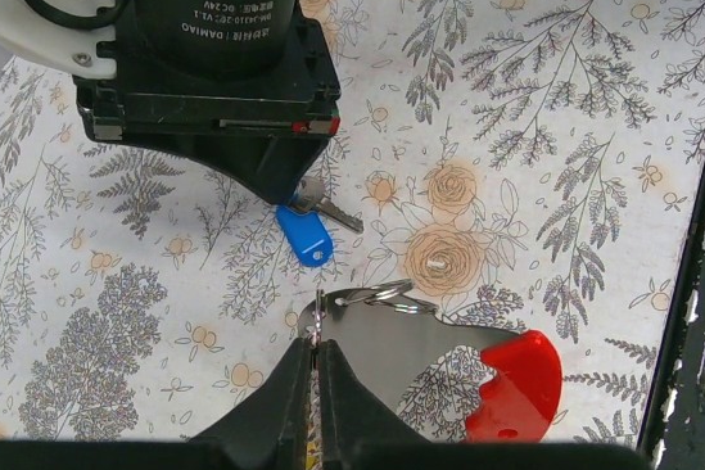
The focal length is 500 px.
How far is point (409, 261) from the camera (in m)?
0.269
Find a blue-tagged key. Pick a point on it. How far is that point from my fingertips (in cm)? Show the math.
Where the fingertips would meet: pixel (312, 347), depth: about 14.9 cm
Blue-tagged key: pixel (306, 234), depth: about 28.5 cm
Forward = object depth - fingertip depth = 28.5 - 14.9 = 13.6 cm
Right of the fingertips: about -0.7 cm
Down from the fingertips: about -4.8 cm
Straight-line distance = sqrt(forward^2 + right^2 + down^2) = sqrt(13.6^2 + (-0.7)^2 + (-4.8)^2) = 14.4 cm
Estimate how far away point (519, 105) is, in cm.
27.2
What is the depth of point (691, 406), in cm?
21.7
